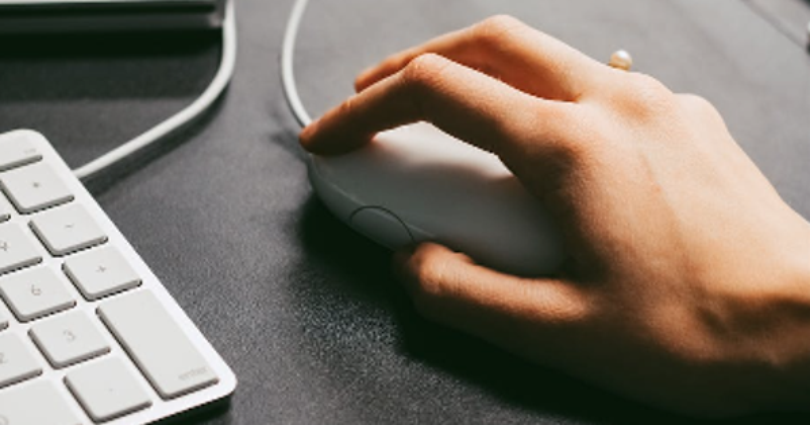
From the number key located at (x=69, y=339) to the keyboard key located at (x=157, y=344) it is 2.2 centimetres.
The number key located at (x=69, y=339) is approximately 1.3 centimetres in width.
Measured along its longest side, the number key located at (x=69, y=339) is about 1.9 centimetres.
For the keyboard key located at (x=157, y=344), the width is 1.4 centimetres.
